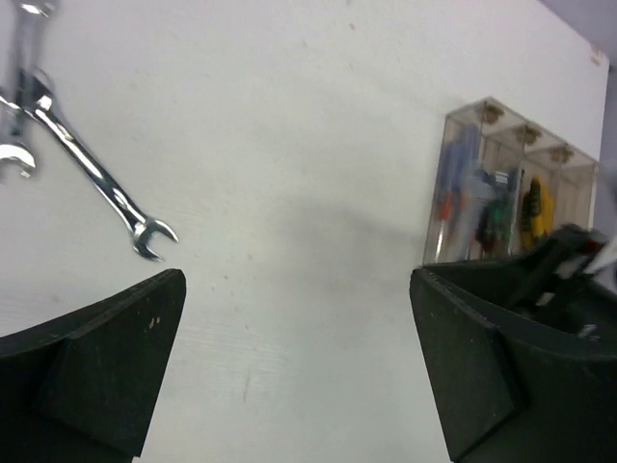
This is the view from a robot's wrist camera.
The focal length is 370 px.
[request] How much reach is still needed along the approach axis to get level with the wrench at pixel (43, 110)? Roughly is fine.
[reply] 7 in
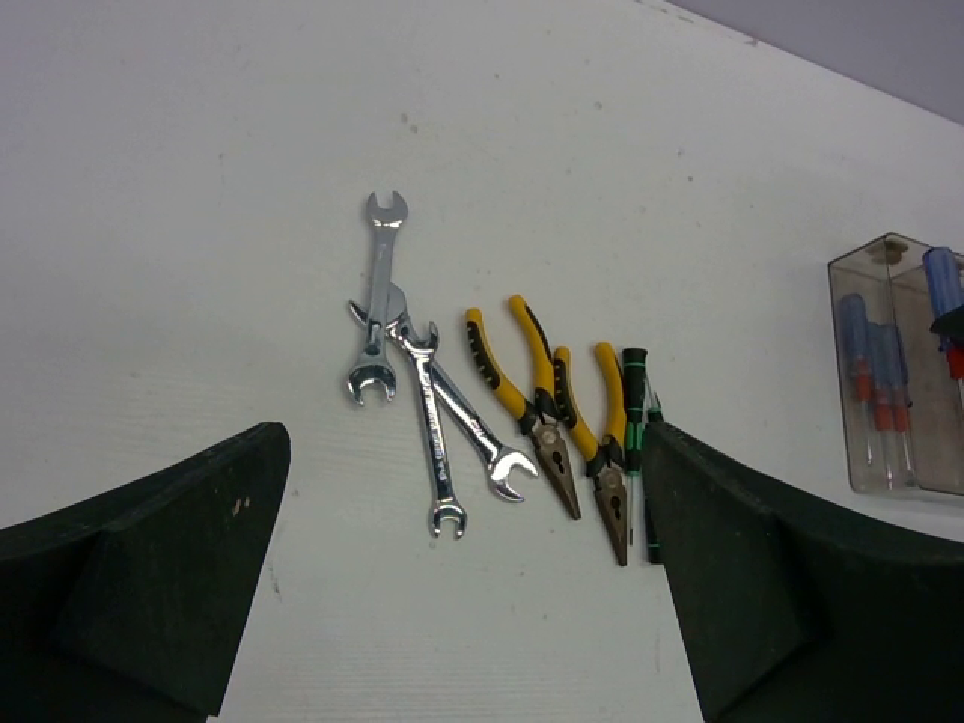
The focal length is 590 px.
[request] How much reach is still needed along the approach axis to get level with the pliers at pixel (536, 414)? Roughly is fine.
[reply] 6 in
